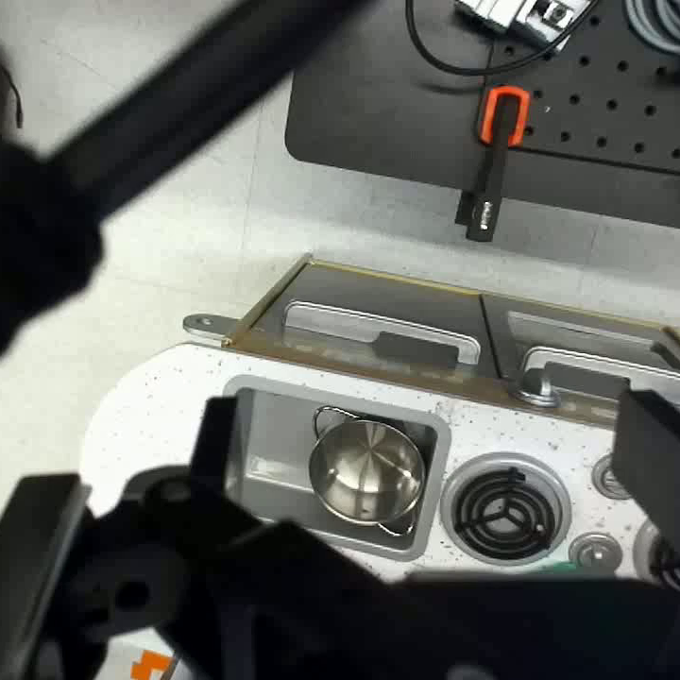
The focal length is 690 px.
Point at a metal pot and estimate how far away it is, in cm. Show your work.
Pixel: (364, 466)
Endpoints: (311, 455), (422, 489)
Size in the image = √((422 - 311)² + (489 - 455)²) = 116 px
True size ≈ 13.5 cm
Depth = focal length × true size / size in the image = 690 × 13.5 / 116 = 80.3 cm
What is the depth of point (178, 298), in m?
1.416
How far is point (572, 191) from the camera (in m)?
0.668
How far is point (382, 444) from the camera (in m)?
0.805
